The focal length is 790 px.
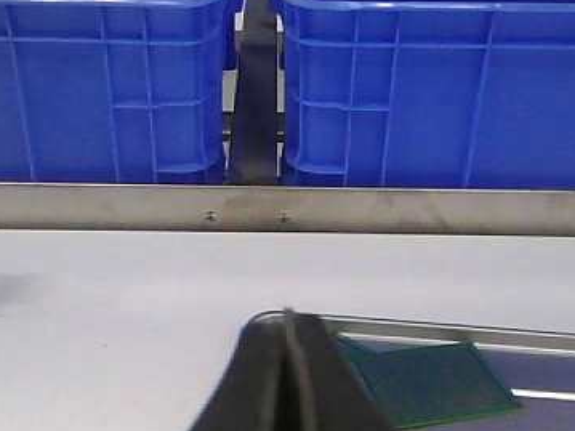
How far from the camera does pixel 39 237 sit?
59.3 centimetres

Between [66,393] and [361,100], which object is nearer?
[66,393]

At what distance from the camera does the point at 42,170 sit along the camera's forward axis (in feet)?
1.971

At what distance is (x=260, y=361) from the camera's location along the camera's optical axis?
99mm

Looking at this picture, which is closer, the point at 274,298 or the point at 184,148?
the point at 274,298

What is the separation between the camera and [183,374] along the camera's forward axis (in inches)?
17.71

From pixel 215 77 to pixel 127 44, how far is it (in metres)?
0.075

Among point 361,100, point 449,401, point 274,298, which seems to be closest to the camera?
point 449,401

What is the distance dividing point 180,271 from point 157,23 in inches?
6.77

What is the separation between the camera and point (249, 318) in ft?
1.647

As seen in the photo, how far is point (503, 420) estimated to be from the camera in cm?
42.0

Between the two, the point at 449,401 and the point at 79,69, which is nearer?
the point at 449,401

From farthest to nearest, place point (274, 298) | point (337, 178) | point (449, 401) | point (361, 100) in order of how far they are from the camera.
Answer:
1. point (337, 178)
2. point (361, 100)
3. point (274, 298)
4. point (449, 401)

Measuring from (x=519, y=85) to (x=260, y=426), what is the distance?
51.9cm

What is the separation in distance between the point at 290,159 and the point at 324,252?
8.1 centimetres

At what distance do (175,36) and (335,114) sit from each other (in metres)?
0.130

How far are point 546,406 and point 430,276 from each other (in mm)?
140

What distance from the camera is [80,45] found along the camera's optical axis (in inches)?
21.30

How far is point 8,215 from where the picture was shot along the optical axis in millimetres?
608

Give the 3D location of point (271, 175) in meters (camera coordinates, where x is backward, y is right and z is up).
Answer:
(-0.614, -0.013, 0.031)

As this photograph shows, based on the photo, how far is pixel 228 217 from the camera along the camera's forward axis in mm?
611

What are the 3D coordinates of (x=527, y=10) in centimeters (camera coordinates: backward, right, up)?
(-52.7, 16.1, 13.8)

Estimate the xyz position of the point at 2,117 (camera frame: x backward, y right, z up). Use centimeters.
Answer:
(-57.5, -21.0, 7.2)
